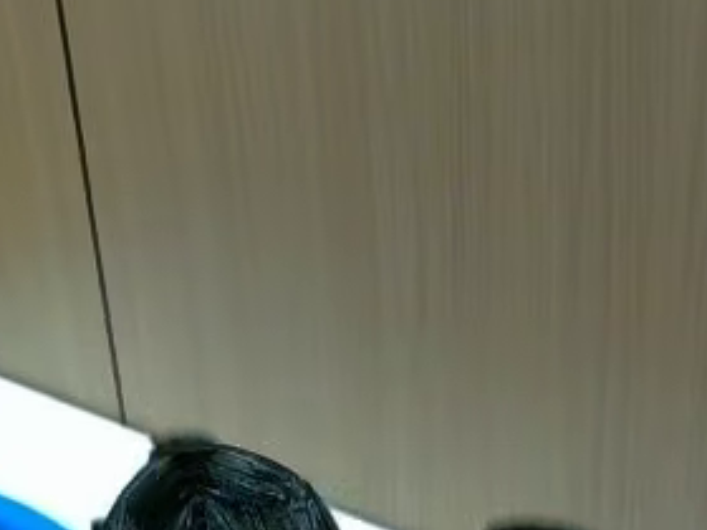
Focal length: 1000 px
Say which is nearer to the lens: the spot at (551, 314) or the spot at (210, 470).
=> The spot at (210, 470).
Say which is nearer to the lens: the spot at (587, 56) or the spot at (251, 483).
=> The spot at (251, 483).
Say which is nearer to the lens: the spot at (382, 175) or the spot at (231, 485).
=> The spot at (231, 485).
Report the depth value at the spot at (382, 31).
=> Approx. 0.451 meters.
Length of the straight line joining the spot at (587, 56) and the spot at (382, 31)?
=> Approx. 0.094 meters.
